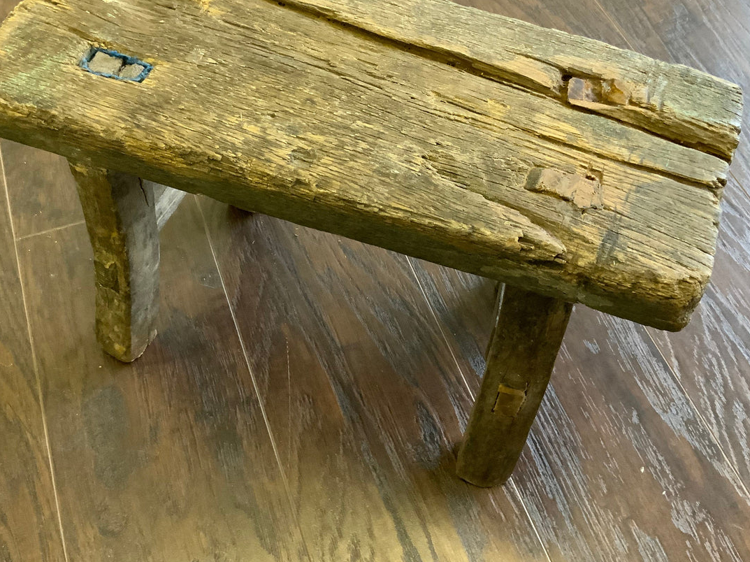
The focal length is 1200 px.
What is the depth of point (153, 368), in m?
0.968
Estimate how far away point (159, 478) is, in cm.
91.3
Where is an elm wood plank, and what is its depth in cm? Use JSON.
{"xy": [361, 126], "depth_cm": 71.5}
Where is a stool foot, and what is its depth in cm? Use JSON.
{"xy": [511, 384], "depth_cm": 80.3}
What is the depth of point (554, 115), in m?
0.732
